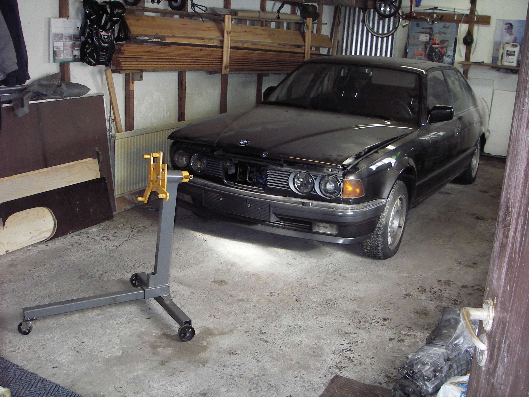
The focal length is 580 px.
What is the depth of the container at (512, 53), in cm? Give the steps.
Edge pixels: (512, 42), (509, 66)
Actual span ≈ 30.3 cm
Apparent span = √((512 - 509)² + (66 - 42)²) = 24 px
Distance from the camera = focal length × actual span / apparent span = 580 × 30.3 / 24 = 732.2 cm
